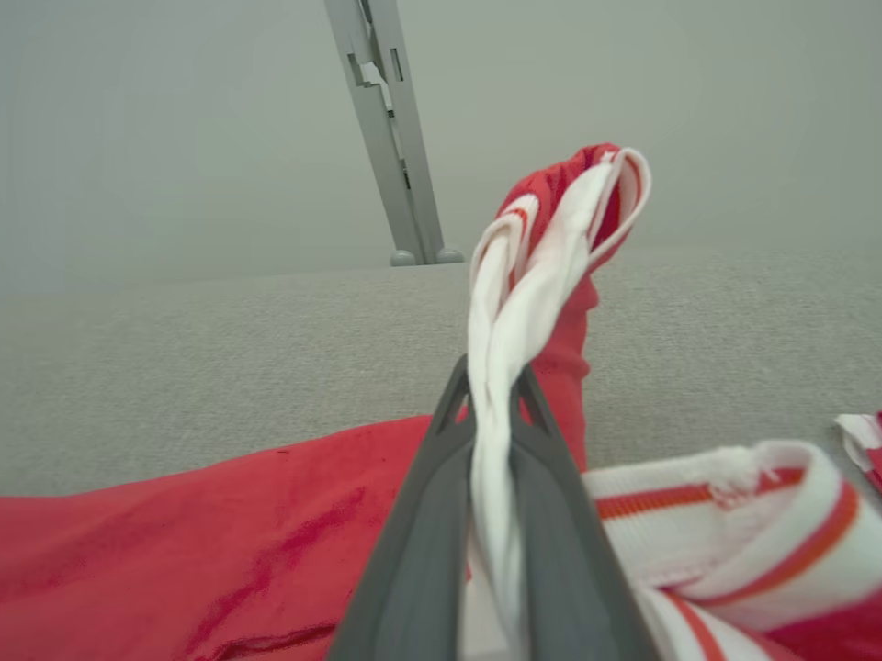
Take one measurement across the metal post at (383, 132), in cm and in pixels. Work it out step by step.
Physical size ≈ 7.9 cm
Edges: (363, 138), (420, 124)
Size in pixels = √((420 − 363)² + (138 − 124)²) = 59 px
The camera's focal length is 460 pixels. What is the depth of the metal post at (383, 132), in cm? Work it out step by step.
Depth = focal length × physical size / size in pixels = 460 × 7.9 / 59 = 61.6 cm
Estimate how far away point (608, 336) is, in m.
0.264
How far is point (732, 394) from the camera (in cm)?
21.7
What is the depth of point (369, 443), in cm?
21.0
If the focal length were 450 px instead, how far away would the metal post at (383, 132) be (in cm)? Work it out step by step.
Depth = focal length × physical size / size in pixels = 450 × 7.9 / 59 = 60.3 cm
